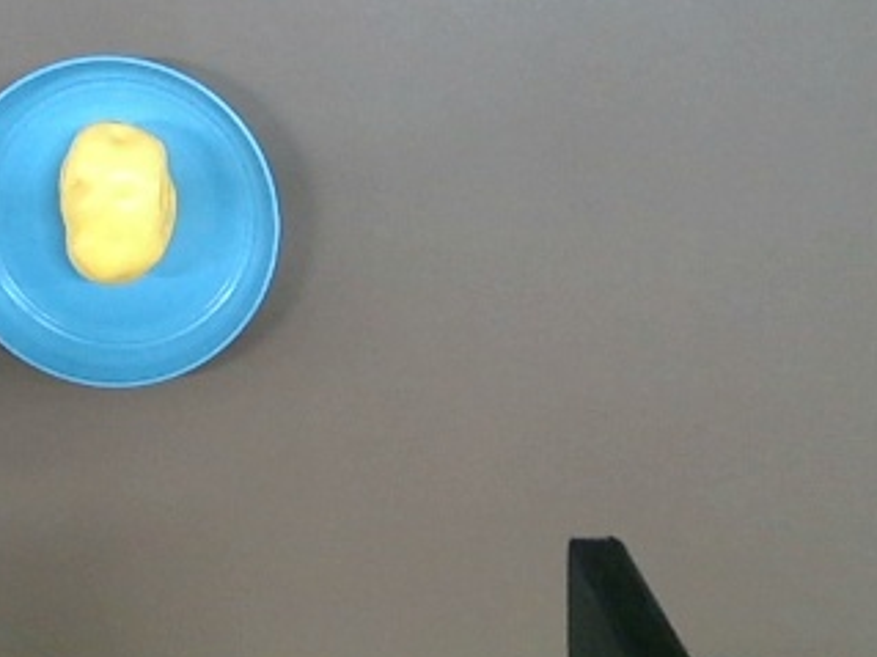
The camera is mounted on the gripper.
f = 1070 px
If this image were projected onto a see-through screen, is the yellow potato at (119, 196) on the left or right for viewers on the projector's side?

left

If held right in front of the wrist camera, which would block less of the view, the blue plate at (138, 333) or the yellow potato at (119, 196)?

the yellow potato

